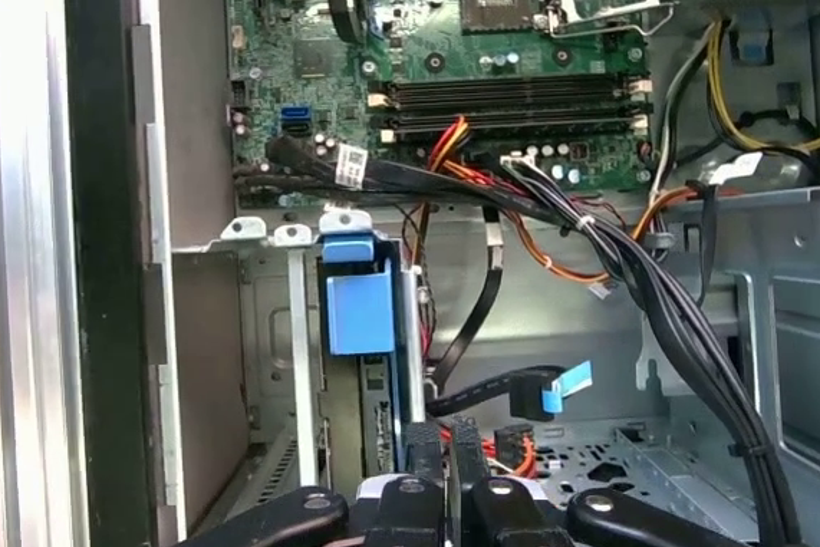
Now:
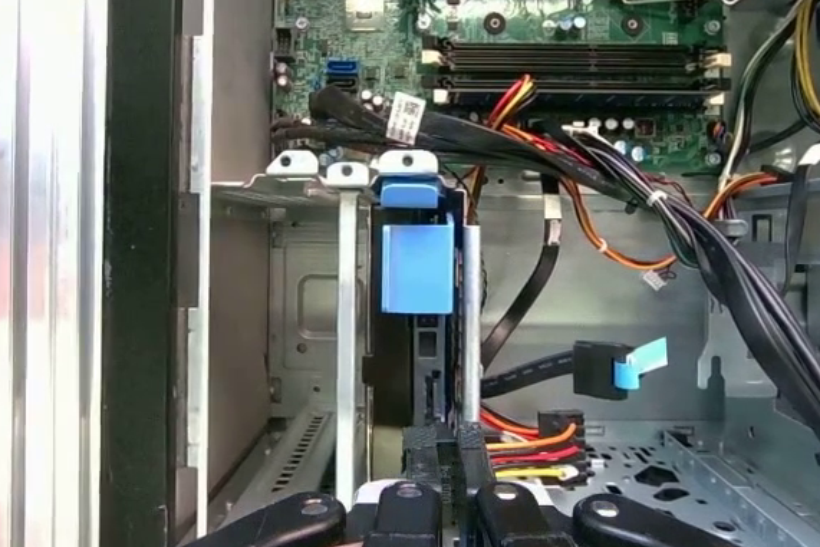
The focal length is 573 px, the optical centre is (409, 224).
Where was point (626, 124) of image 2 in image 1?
[561, 149]
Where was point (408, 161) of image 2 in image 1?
[345, 220]
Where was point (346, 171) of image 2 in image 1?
[291, 232]
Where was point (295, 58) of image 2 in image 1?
[250, 106]
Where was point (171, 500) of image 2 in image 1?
[154, 535]
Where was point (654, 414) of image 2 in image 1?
[607, 413]
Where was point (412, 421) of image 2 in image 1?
[365, 448]
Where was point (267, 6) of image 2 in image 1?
[221, 60]
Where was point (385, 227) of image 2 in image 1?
[329, 279]
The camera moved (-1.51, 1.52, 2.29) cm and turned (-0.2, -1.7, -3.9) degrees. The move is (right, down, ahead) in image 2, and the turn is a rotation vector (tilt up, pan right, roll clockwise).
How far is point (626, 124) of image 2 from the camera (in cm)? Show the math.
Match in image 1: (561, 149)
Lens distortion: small
Corrected for the turn = (561, 149) rotated by (0.2, 1.7, 3.9) degrees = (584, 158)
Shift in x = 584 − 626 = -42 px
Pixels from centre = 584 − 409 = 175 px
Depth = (focal length × move right − pixels from centre × move ahead) ÷ shift = (573 × (-1.51) − 175 × 2.29) ÷ (-42) = (-865.23 − 400.75) ÷ (-42) = -1265.98 ÷ (-42) = 30.1 cm
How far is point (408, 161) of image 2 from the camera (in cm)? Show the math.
Match in image 1: (345, 220)
Lens distortion: small
Corrected for the turn = (345, 220) rotated by (0.2, 1.7, 3.9) degrees = (363, 214)
Shift in y = 214 − 161 = 53 px
Pixels from centre = 214 − 224 = -10 px
Depth = (focal length × move down − pixels from centre × move ahead) ÷ shift = (573 × 1.52 − (-10) × 2.29) ÷ 53 = (870.96 − (-22.9)) ÷ 53 = 893.86 ÷ 53 = 16.9 cm
